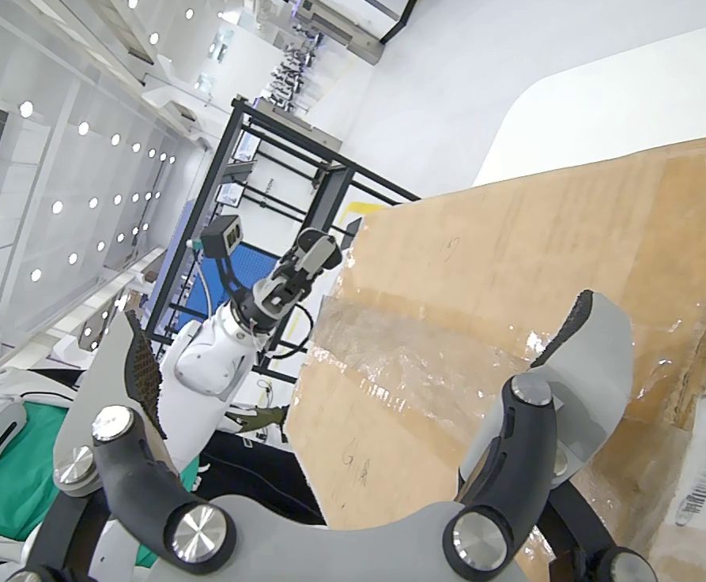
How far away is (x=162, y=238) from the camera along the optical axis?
550.8 cm

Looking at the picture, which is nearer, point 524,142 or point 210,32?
point 524,142

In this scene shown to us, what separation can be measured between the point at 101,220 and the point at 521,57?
5.84 meters

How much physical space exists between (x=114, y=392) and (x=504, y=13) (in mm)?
2731

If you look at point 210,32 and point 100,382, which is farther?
point 210,32

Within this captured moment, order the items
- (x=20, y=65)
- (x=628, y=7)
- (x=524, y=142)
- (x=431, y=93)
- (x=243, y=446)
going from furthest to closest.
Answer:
(x=20, y=65) > (x=431, y=93) > (x=628, y=7) > (x=243, y=446) > (x=524, y=142)

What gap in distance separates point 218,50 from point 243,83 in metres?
0.49

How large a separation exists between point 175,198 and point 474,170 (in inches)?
189.21

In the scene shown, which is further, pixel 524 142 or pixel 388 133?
pixel 388 133

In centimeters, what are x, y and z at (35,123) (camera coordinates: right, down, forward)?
(-361.3, -189.2, 413.9)

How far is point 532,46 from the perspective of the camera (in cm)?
172.9

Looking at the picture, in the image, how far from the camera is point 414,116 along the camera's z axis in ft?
9.01

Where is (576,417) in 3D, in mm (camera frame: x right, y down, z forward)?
(51, 29, 86)

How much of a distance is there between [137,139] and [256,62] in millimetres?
2151

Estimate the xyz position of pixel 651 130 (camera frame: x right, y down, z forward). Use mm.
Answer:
(256, -138, 309)

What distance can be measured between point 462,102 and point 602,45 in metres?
0.93

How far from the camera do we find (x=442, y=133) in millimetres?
2275

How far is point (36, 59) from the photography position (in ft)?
12.68

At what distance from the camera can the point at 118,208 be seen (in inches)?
215.31

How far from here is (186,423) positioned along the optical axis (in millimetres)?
529

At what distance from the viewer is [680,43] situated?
0.30m

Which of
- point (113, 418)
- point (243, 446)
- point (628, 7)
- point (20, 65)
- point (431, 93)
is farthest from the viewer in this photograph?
point (20, 65)

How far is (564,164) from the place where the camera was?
0.39 metres
